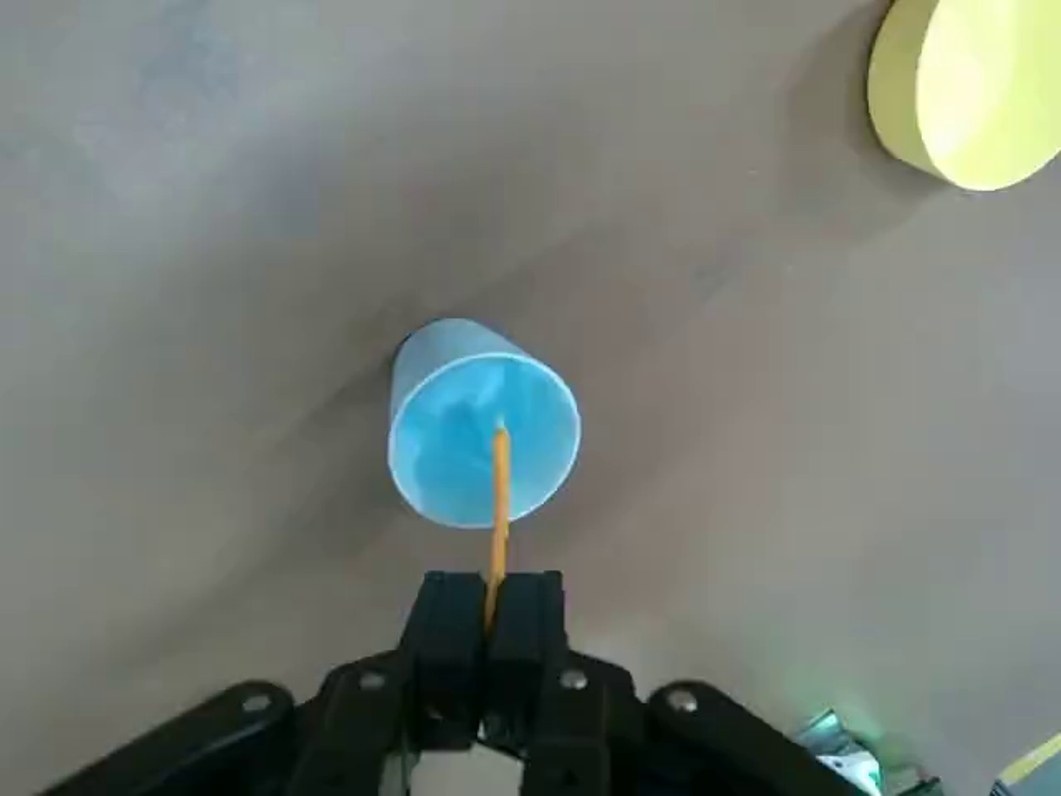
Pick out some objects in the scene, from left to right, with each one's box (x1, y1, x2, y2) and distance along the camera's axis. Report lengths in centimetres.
light blue cup: [388, 318, 580, 527], 31.6 cm
yellow cup: [867, 0, 1061, 191], 34.4 cm

